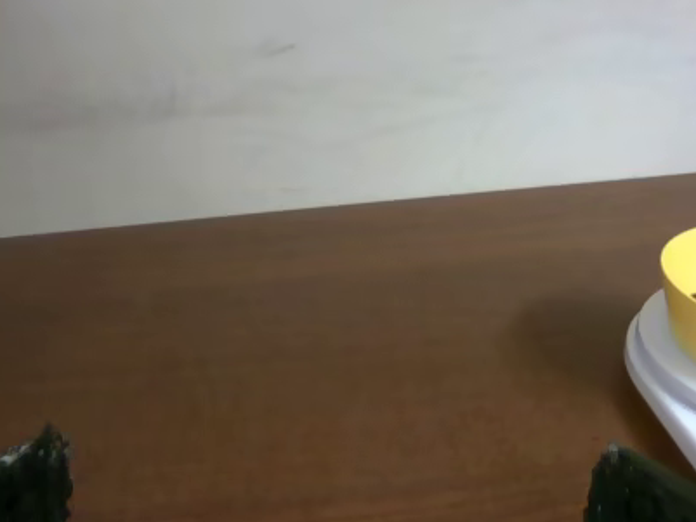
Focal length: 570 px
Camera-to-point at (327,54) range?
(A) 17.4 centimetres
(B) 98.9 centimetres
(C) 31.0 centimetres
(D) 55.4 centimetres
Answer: (D)
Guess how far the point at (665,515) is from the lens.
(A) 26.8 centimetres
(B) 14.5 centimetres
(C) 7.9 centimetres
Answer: (C)
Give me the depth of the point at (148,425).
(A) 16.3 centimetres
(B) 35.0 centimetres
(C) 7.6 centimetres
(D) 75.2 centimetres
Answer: (B)
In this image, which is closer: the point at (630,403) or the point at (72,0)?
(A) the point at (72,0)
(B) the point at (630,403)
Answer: (B)
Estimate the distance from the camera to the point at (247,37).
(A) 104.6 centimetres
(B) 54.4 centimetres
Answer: (B)
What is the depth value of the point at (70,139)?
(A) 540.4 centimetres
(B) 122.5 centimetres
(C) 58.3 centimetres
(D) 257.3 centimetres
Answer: (C)
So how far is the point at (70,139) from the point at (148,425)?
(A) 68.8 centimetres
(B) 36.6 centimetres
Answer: (B)
